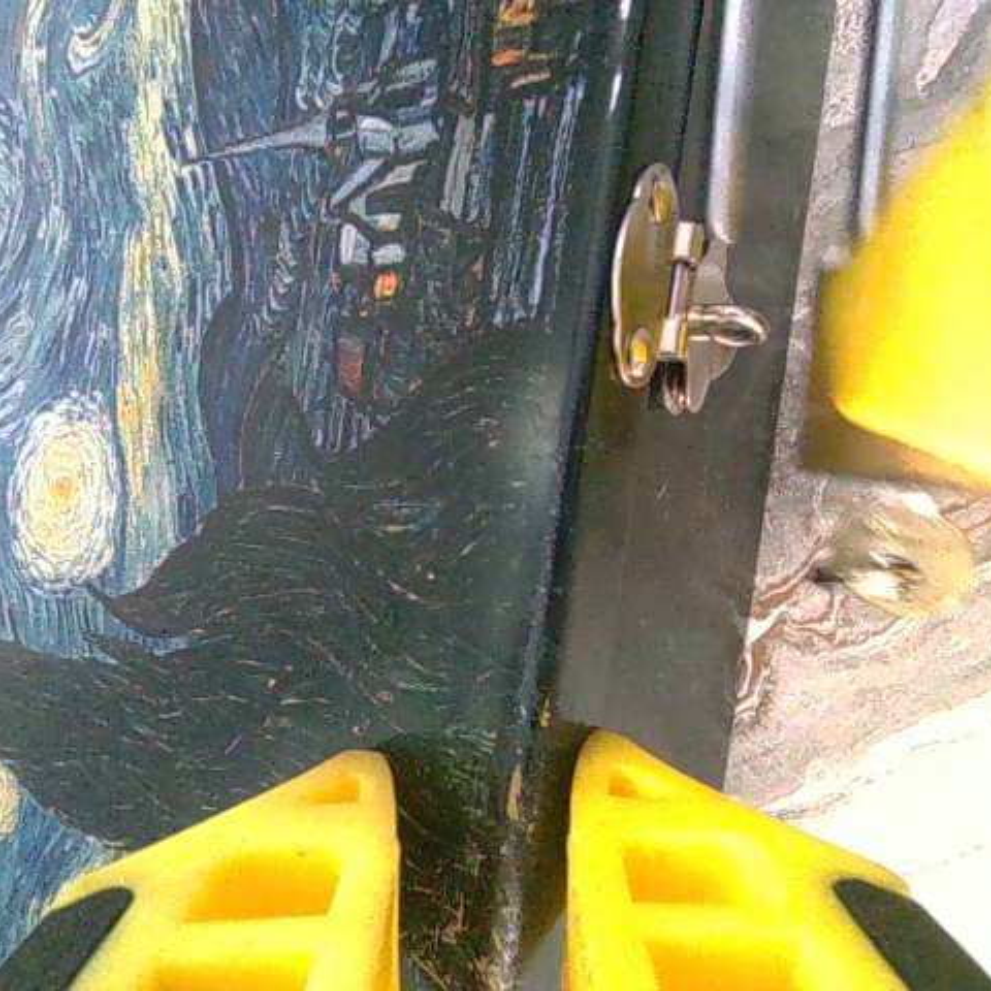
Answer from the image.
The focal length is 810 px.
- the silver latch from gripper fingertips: 5.8 centimeters
